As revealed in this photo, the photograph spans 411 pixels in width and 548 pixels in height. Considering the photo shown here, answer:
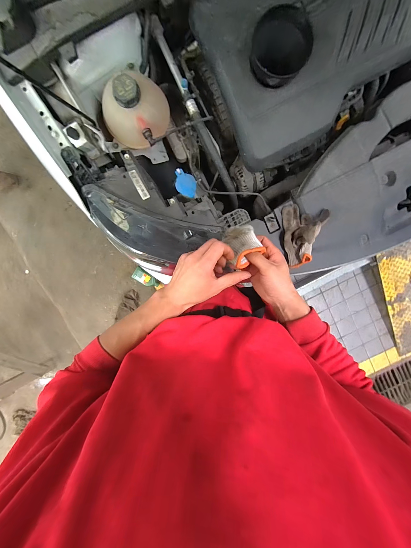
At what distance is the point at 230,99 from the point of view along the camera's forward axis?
0.487 metres

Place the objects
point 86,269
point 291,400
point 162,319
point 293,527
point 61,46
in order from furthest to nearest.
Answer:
point 86,269 > point 61,46 > point 162,319 > point 291,400 > point 293,527

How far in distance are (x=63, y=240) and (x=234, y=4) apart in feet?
5.582

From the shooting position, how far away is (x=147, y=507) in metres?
0.144

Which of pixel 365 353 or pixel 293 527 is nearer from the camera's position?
pixel 293 527

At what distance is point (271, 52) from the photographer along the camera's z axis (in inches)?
18.58

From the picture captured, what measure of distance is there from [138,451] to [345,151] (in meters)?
0.733

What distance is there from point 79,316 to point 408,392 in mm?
3092

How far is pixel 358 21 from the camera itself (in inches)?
18.26

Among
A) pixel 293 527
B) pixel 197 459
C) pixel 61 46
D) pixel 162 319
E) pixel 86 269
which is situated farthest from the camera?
pixel 86 269

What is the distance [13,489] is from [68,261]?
1.743 meters

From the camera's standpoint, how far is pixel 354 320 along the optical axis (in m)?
1.734

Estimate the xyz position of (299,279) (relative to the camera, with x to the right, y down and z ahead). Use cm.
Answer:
(75.6, 4.4, 160.1)

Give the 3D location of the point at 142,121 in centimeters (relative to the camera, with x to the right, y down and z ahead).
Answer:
(-14.9, -36.3, 47.5)

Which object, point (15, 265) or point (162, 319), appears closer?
point (162, 319)

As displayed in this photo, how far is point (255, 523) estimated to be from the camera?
13.4cm

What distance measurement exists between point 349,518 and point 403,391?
8.767 feet

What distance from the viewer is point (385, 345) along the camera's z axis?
1779mm

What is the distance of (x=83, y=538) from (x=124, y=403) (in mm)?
94

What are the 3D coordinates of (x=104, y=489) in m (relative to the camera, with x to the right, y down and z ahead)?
(-0.079, 0.169, 0.156)

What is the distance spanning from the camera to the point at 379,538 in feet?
0.433

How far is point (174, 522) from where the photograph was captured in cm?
13.6
